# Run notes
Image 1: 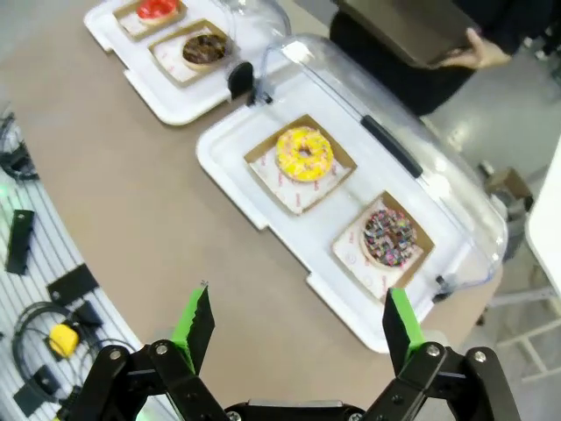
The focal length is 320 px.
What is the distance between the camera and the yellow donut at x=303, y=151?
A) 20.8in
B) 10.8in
A
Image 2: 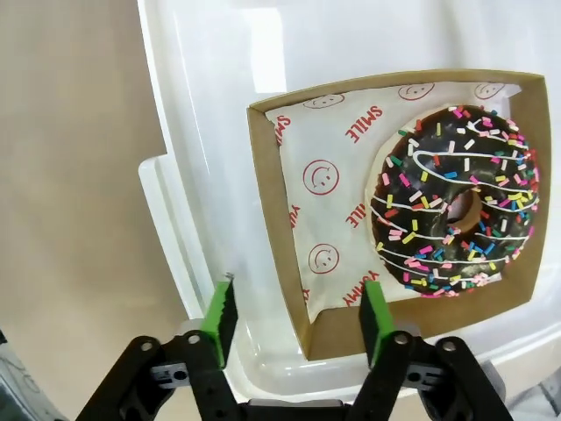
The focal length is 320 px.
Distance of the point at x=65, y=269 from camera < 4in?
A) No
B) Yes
A
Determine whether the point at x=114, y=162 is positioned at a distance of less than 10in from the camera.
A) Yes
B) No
A
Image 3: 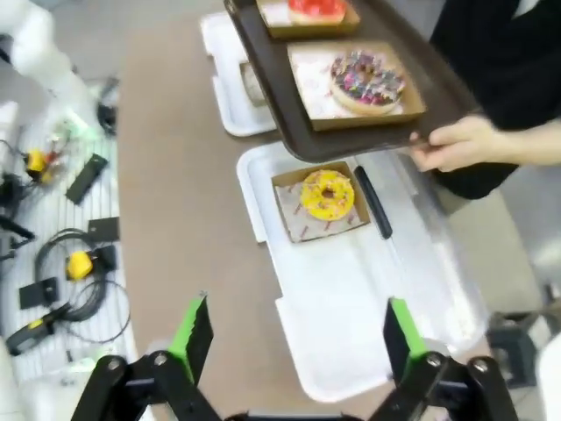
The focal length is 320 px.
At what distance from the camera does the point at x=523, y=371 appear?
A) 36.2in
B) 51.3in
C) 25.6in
A
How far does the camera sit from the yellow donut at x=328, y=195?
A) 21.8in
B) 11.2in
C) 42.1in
A
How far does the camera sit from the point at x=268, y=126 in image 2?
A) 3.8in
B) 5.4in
B
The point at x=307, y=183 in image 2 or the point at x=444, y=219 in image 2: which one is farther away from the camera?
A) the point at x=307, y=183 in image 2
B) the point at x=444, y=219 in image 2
A
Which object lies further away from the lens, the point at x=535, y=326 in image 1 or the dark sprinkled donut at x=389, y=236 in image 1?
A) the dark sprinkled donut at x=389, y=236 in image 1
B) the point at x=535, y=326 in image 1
B
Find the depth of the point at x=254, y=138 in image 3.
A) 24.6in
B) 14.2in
A
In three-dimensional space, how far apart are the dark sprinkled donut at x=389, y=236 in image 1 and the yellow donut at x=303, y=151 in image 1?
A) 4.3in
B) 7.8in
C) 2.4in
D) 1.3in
B
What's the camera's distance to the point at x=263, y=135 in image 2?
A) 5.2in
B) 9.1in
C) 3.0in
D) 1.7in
A
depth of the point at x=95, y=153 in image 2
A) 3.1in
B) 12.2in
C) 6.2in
C
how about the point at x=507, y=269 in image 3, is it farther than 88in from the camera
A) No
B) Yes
A
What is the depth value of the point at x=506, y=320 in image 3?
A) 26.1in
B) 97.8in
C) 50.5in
C
